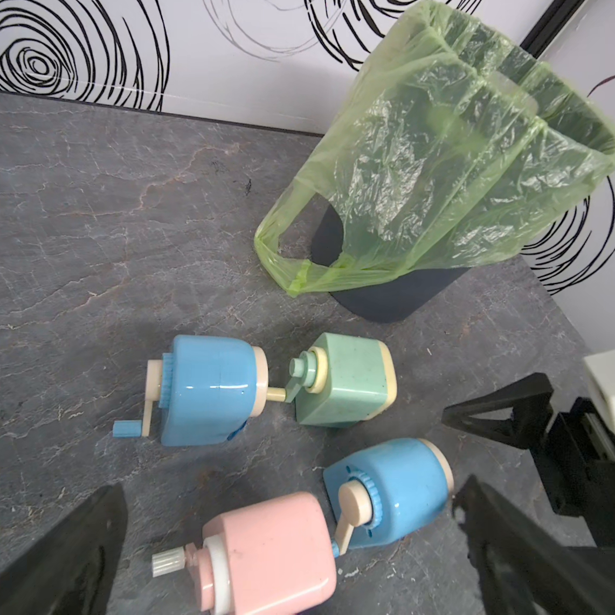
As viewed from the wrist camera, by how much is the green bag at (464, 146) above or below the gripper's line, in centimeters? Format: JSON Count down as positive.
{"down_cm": -6.1}
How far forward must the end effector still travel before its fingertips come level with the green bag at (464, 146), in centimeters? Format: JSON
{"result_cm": 20.0}
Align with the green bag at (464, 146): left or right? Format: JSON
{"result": "right"}
